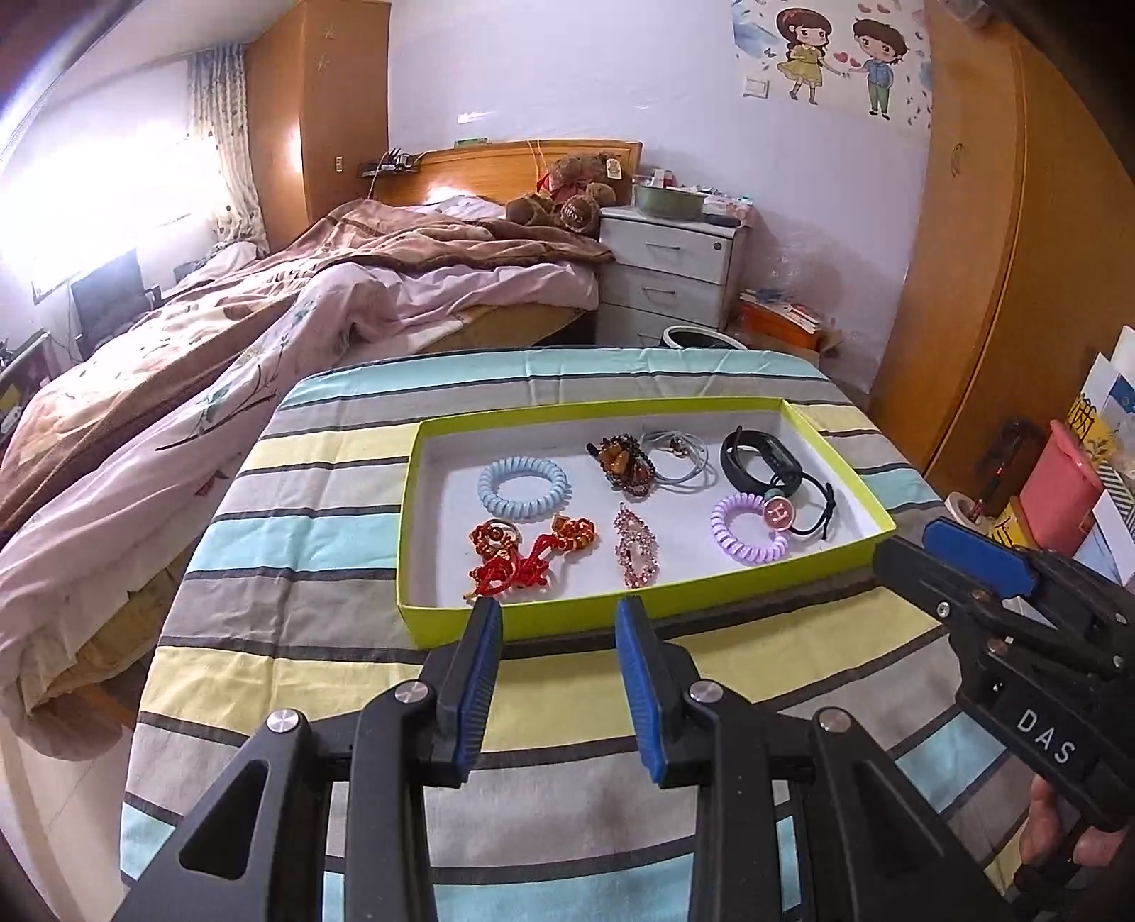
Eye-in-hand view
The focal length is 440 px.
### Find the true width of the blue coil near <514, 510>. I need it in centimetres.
5.5 centimetres.

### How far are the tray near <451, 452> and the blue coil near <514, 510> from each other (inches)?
2.9 inches.

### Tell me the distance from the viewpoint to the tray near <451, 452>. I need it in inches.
11.4 inches.

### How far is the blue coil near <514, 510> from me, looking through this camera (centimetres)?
25.1 centimetres.

